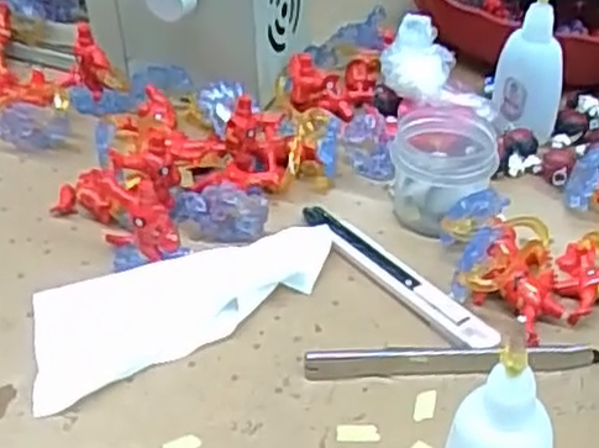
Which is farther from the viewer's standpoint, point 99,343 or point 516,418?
point 99,343

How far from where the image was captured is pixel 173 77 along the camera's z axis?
1.745 ft

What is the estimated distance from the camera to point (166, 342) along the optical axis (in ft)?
1.242

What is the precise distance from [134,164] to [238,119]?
59 mm

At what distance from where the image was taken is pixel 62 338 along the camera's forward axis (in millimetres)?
380

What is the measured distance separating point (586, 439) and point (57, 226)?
0.915 ft

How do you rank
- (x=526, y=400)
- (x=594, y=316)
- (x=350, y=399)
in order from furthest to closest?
(x=594, y=316) > (x=350, y=399) > (x=526, y=400)

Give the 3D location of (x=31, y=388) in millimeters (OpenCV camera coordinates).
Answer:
(-108, 67, 360)

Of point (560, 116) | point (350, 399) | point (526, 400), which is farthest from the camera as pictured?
point (560, 116)

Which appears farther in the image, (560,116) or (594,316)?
(560,116)

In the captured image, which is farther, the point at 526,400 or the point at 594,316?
the point at 594,316

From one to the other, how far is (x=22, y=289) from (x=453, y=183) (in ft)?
0.683

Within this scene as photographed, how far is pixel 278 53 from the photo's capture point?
561 millimetres

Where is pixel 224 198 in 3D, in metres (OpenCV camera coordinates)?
(-0.036, -0.012, 0.427)

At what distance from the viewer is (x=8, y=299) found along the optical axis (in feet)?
1.324

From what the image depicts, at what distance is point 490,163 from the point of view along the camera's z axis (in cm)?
41.9

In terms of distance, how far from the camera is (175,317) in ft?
1.271

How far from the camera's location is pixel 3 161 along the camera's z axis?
1.661 ft

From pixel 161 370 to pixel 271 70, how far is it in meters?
0.256

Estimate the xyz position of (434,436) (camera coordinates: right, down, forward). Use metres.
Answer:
(0.054, 0.085, 0.331)

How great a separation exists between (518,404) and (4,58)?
0.463 metres

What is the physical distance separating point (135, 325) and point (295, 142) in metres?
0.148

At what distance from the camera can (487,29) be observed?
562 millimetres
